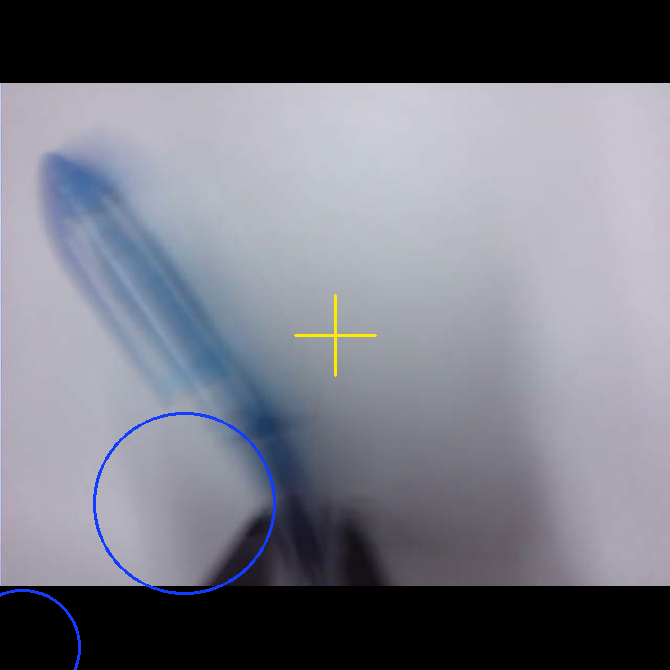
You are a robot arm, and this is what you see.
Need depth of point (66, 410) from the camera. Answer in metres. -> around 0.108 m
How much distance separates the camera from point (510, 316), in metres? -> around 0.092 m
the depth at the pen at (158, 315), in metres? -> around 0.102 m
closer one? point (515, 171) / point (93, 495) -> point (515, 171)
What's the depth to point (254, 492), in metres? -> around 0.105 m
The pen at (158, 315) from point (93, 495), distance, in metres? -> around 0.046 m
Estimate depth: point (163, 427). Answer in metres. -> around 0.105 m
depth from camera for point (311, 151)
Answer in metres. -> around 0.092 m
